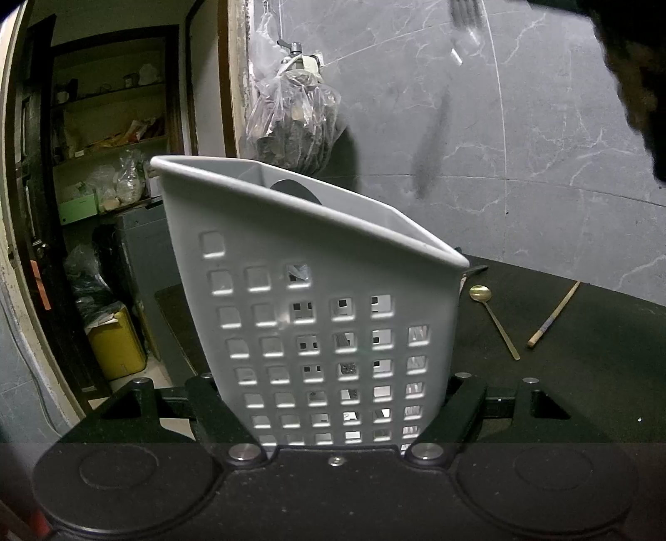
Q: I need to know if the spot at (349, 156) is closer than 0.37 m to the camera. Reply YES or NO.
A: NO
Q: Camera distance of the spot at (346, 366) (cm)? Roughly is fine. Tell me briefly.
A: Seen from the camera, the spot at (346, 366) lies at a depth of 9 cm.
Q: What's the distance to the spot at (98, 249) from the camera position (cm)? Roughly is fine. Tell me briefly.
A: In this image, the depth of the spot at (98, 249) is roughly 131 cm.
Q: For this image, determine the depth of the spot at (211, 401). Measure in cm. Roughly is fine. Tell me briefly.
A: The range from the camera to the spot at (211, 401) is 8 cm.
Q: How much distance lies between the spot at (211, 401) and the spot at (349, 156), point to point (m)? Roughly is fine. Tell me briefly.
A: The straight-line distance between the spot at (211, 401) and the spot at (349, 156) is 0.69 m.
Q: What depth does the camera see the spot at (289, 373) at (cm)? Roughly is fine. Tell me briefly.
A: Looking through the camera, the spot at (289, 373) is about 9 cm away.
